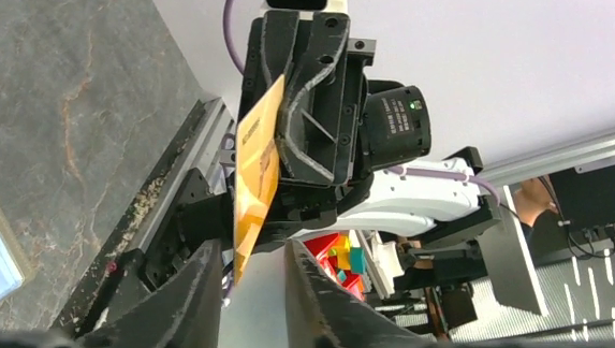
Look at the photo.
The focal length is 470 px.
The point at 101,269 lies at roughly 387 mm from the camera.
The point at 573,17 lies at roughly 683 mm from the camera.
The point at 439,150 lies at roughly 801 mm from the camera.
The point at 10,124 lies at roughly 338 mm from the camera.
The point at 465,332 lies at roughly 3516 mm from the camera.
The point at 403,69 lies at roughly 725 mm from the camera.
